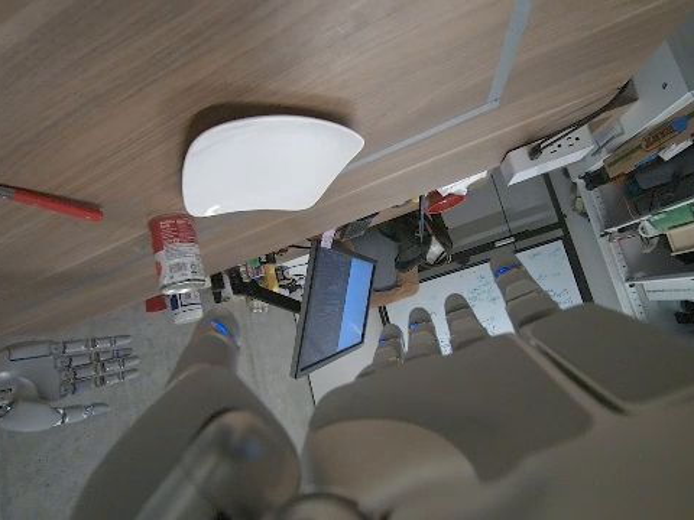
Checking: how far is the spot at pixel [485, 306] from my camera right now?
Roughly 83.7 inches.
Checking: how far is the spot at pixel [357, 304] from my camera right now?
Roughly 53.1 inches.
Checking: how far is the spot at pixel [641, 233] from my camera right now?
Roughly 69.1 inches.
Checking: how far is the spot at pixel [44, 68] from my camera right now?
Roughly 9.1 inches.
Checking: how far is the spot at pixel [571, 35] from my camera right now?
Roughly 14.7 inches.
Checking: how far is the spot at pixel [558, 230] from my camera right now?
Roughly 83.3 inches.
